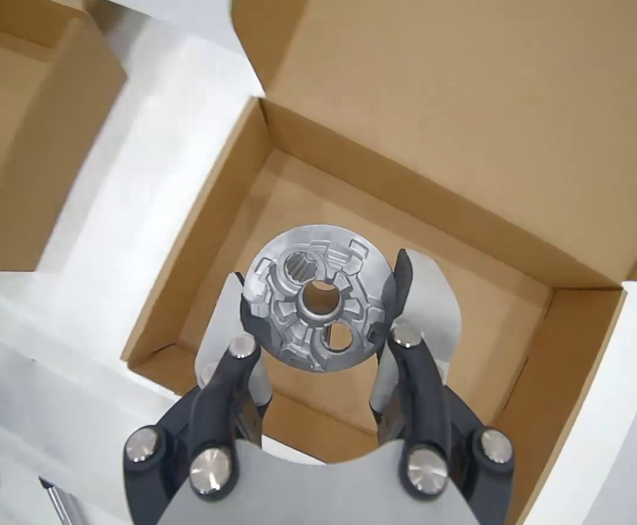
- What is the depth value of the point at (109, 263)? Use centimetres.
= 27
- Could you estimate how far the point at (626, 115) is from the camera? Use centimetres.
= 16
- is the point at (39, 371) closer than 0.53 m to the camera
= Yes.
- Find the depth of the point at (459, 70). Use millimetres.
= 171
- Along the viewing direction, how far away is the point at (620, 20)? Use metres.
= 0.15
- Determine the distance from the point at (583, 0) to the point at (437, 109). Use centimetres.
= 11
